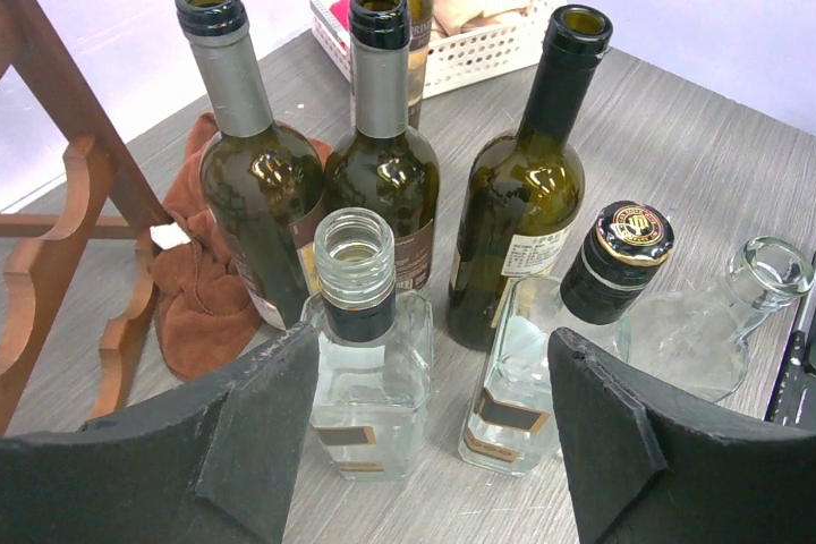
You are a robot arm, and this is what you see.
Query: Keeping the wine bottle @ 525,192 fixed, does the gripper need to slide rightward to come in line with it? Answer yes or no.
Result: yes
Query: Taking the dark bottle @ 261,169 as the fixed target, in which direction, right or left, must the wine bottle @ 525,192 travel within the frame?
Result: left
